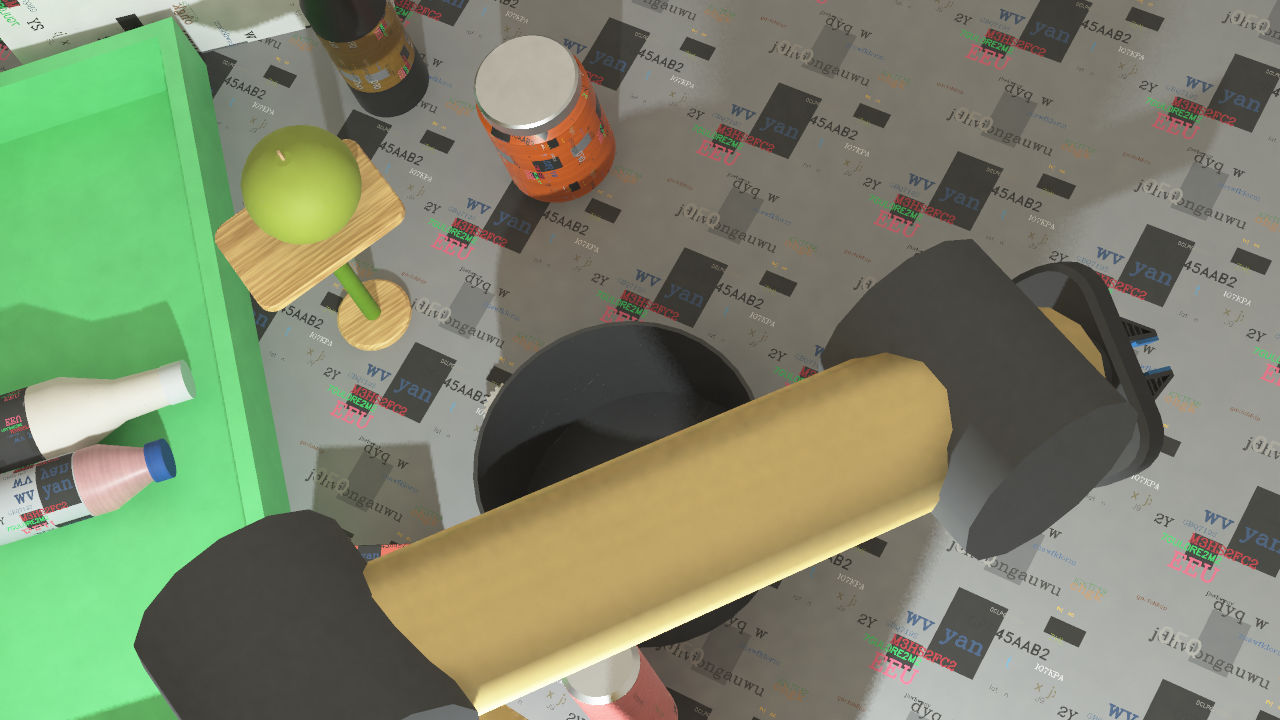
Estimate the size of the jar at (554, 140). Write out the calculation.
Real span ≈ 13.3 cm
Opposite edges: (505, 41), (582, 195)
Span in the image = √((582 − 505)² + (195 − 41)²) = 172 px
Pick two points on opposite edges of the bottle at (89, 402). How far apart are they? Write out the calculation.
Real span ≈ 4.7 cm
Opposite edges: (82, 378), (100, 439)
Span in the image = √((100 − 82)² + (439 − 378)²) = 64 px
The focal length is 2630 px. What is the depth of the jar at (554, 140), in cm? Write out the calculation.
Depth = focal length × real span ÷ span in the image = 2630 × 13.3 ÷ 172 = 203.4 cm
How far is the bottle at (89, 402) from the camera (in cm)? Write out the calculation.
Depth = focal length × real span ÷ span in the image = 2630 × 4.7 ÷ 64 = 193.1 cm
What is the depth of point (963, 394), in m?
1.213
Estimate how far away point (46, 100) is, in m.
2.066
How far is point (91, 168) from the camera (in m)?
2.076
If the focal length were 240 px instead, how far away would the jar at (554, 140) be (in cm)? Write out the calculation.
Depth = focal length × real span ÷ span in the image = 240 × 13.3 ÷ 172 = 18.6 cm
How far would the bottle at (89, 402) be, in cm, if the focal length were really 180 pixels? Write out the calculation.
Depth = focal length × real span ÷ span in the image = 180 × 4.7 ÷ 64 = 13.2 cm
